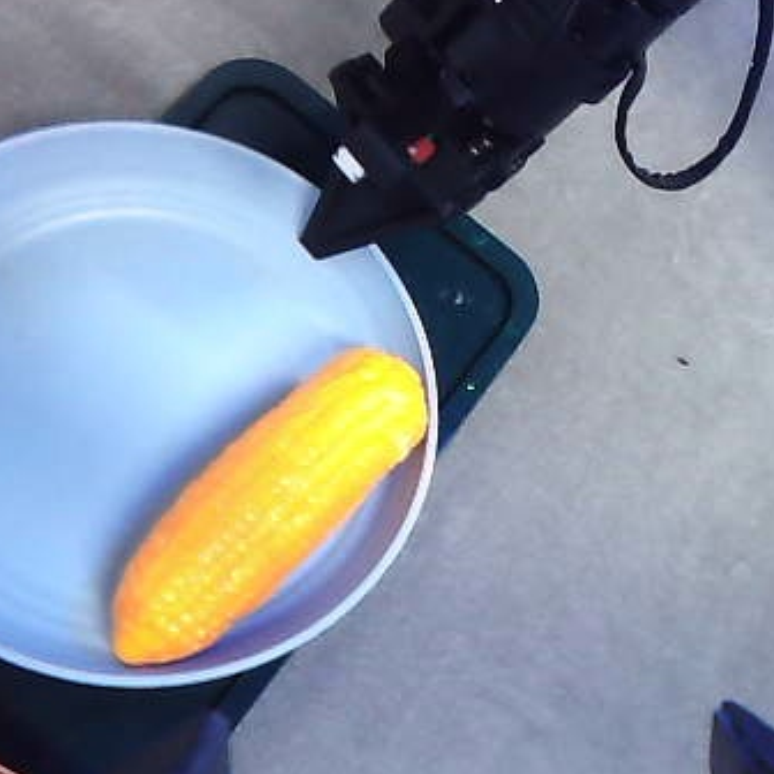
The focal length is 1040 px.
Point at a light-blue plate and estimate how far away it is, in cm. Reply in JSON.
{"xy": [95, 298], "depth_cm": 39.3}
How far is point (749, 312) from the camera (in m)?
0.480
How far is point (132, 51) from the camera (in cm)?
42.6
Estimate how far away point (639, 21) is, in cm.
30.8
